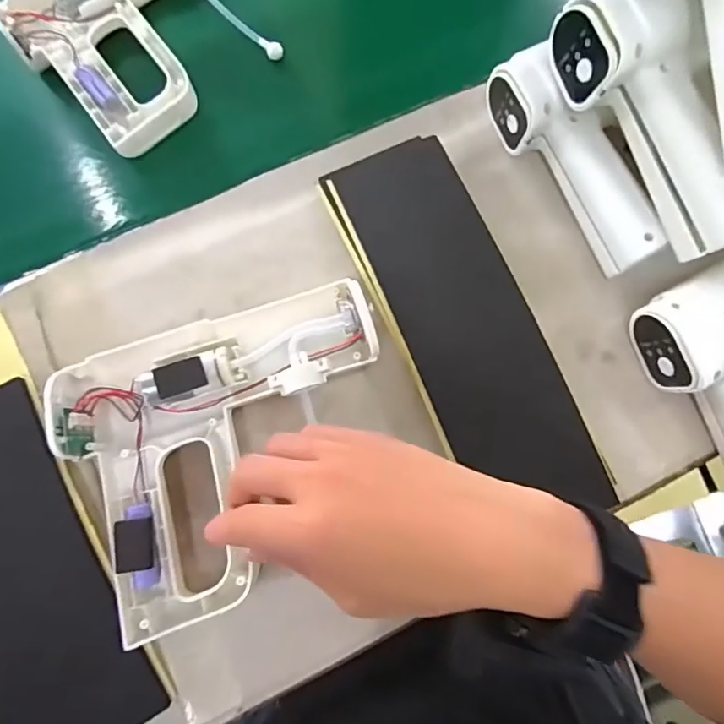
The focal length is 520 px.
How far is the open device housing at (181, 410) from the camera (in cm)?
34.3
